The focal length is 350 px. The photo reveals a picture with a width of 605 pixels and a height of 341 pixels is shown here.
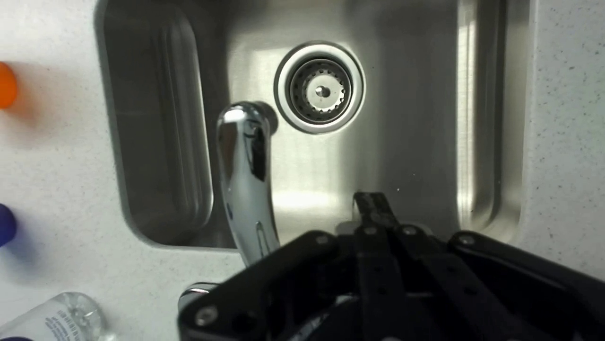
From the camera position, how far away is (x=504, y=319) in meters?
0.076

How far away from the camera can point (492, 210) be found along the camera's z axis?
375 mm

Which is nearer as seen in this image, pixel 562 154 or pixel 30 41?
pixel 562 154

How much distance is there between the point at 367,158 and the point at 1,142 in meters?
0.433

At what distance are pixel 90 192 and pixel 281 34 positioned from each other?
29.2 cm

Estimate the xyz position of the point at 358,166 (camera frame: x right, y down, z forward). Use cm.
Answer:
(7.2, -0.7, 45.6)

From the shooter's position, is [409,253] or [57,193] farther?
[57,193]

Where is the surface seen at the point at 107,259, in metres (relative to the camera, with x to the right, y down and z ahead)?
(-0.220, 0.098, 0.388)

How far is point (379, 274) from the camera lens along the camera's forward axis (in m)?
0.095

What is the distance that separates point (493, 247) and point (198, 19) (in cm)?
44.7

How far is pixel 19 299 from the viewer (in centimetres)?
43.6

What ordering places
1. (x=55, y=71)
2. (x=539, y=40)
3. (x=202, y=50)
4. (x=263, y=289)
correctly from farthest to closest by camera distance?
(x=202, y=50) → (x=55, y=71) → (x=539, y=40) → (x=263, y=289)

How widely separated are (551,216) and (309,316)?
24.4 cm

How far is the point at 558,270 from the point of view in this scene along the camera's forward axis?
0.104 m

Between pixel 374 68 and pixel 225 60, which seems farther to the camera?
pixel 225 60

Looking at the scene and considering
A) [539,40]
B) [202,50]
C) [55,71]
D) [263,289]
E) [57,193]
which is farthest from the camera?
[202,50]

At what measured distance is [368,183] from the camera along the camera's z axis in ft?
1.491

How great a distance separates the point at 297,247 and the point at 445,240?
0.353 m

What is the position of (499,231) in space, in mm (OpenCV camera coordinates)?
(184, 57, 327)

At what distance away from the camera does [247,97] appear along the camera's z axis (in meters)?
0.474

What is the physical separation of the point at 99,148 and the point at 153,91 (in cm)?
10.1

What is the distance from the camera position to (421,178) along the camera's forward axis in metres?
0.431

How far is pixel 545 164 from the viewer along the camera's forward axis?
26.3cm
